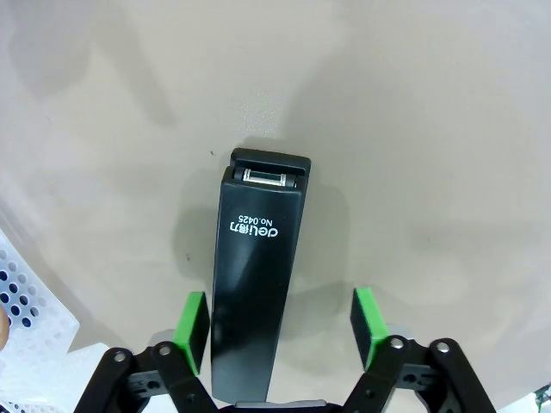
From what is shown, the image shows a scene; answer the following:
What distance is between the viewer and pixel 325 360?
19.0 centimetres

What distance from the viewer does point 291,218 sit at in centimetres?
10.1

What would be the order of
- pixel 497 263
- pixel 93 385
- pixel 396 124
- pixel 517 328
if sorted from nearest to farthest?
pixel 93 385 → pixel 396 124 → pixel 497 263 → pixel 517 328

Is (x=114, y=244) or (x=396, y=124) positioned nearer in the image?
(x=396, y=124)

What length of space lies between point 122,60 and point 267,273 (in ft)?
0.345

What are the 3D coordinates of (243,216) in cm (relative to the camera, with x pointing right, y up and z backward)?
(-1.1, -0.1, -10.1)

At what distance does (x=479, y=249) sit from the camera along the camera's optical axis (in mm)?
138

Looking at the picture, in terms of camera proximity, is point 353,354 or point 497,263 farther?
point 353,354

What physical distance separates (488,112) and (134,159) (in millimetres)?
158

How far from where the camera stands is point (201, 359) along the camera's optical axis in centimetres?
12.1

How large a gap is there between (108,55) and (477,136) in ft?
0.530

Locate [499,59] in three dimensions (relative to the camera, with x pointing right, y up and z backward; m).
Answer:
(0.092, 0.063, -0.093)

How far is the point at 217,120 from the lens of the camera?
12.1cm

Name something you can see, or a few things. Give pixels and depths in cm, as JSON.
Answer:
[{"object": "black stapler", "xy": [256, 275], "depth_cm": 10.7}]

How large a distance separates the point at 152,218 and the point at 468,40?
16.3 centimetres

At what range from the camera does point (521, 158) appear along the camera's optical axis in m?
0.112

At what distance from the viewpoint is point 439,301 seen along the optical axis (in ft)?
0.514

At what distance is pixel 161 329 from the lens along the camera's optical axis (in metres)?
0.192
